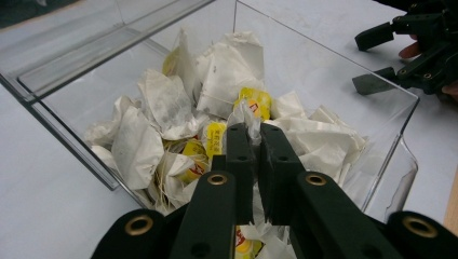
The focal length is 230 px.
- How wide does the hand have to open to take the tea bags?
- approximately 32 mm
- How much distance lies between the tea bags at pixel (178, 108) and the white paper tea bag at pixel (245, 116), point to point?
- approximately 59 mm
